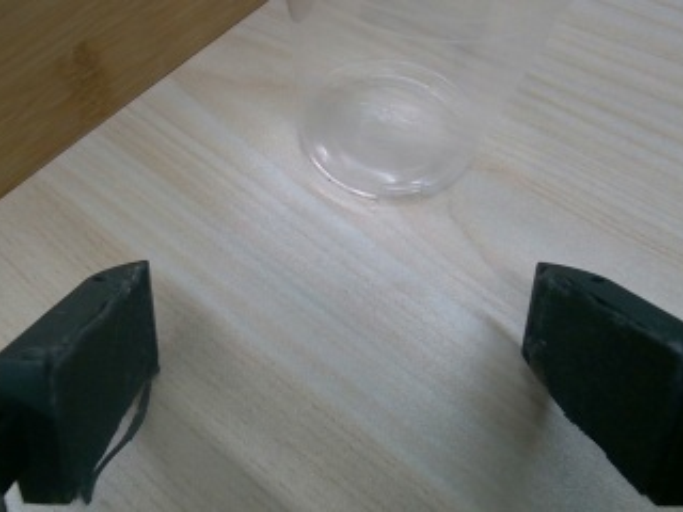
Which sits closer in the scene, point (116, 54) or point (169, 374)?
point (169, 374)

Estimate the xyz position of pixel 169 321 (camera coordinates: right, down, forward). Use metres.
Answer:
(-0.039, 0.015, 0.103)

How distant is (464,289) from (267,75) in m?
0.09

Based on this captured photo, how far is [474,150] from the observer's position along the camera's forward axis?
12.9 cm

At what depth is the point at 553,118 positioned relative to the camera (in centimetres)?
14.2

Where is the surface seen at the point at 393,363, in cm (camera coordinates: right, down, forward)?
(1.1, 2.4, 10.3)

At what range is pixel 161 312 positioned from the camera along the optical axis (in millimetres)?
104

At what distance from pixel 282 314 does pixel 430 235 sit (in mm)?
42

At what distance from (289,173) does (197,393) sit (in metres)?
0.06

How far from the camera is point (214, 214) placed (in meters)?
0.12

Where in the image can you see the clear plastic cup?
[389, 122]

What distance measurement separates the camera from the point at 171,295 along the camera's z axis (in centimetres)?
10.6

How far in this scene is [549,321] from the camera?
8.4 centimetres

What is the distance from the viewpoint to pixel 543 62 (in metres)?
0.15

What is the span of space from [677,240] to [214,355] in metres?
0.12

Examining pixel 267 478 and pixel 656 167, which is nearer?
pixel 267 478

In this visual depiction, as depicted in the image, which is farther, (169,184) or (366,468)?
(169,184)

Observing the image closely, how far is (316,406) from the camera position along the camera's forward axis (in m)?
0.10
